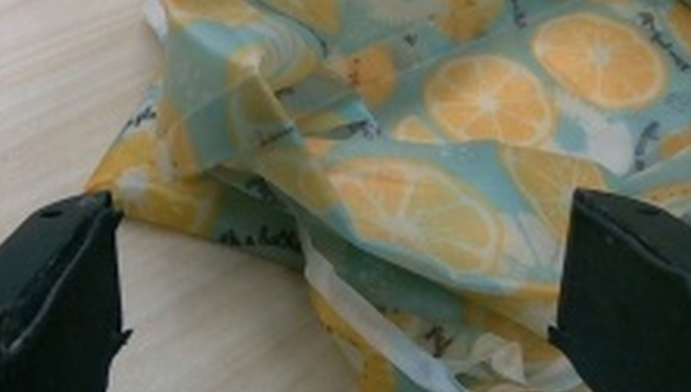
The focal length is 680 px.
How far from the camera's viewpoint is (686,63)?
0.283 metres

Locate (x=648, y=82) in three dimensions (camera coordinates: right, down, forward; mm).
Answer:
(118, -45, 272)

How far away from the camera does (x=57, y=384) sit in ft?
0.246

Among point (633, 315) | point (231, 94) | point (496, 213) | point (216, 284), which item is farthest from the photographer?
point (216, 284)

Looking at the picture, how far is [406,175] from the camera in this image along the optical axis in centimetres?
17.6

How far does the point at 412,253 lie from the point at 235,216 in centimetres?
6.2

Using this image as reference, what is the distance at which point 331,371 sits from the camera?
0.189 m

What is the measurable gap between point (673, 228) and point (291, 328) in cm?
12.5

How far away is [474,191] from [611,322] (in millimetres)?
87

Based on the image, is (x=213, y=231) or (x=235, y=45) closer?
(x=235, y=45)

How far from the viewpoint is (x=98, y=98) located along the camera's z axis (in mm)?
230

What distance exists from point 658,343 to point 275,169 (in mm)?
86

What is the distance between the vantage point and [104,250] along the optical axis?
9.1cm

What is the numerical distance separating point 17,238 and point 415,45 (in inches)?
8.03

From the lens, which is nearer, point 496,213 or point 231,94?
point 231,94

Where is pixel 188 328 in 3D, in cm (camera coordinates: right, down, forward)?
(-4.5, 3.8, 18.9)

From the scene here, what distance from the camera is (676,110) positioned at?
26.5 centimetres

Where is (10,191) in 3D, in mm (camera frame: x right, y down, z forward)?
(-106, -1, 204)

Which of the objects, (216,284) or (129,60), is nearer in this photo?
(216,284)

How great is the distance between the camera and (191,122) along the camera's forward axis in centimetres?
14.8

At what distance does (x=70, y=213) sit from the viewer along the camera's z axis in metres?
0.088

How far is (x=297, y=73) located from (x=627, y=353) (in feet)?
0.389

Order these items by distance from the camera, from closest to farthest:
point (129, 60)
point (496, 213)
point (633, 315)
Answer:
1. point (633, 315)
2. point (496, 213)
3. point (129, 60)
